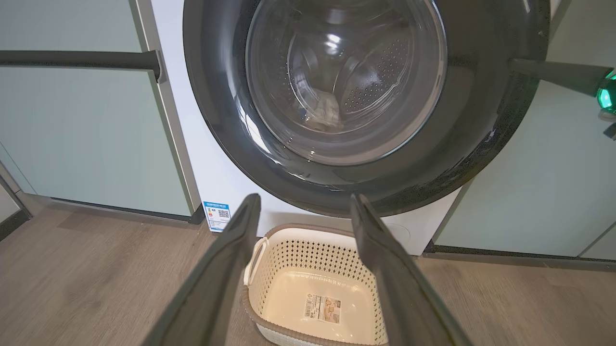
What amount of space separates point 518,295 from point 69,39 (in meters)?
1.164

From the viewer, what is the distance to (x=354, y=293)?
57.5 cm

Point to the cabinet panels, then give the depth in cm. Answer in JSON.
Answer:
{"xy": [82, 144], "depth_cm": 54.4}

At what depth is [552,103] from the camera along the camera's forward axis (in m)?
0.374

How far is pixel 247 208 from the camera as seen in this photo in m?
0.091

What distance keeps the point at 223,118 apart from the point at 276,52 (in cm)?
15.4

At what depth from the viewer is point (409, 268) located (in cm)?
6.5

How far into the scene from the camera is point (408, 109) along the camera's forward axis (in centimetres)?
40.3

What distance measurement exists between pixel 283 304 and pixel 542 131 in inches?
24.92

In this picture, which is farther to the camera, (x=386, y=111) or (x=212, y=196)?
(x=212, y=196)

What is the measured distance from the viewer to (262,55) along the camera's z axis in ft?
1.321

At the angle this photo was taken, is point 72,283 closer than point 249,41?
No

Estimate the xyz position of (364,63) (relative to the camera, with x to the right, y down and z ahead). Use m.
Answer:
(0.097, -0.176, 0.395)

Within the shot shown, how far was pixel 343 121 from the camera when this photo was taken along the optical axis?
0.455m

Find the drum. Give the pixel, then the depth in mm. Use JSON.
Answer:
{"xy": [375, 82], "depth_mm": 406}

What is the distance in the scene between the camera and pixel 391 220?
576 millimetres

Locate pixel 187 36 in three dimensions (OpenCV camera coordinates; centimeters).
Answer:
(-17.9, -19.8, 34.8)

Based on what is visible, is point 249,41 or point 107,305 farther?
point 107,305

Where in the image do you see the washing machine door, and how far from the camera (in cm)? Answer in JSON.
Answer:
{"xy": [216, 120], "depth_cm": 43.6}

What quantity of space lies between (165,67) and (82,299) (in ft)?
2.003
